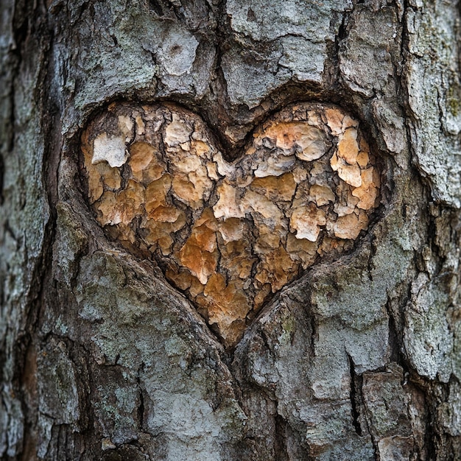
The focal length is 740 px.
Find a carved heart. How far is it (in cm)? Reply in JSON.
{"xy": [230, 200], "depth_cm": 46.6}
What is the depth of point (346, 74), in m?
0.463
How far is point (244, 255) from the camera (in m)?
0.469
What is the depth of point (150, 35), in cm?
47.2
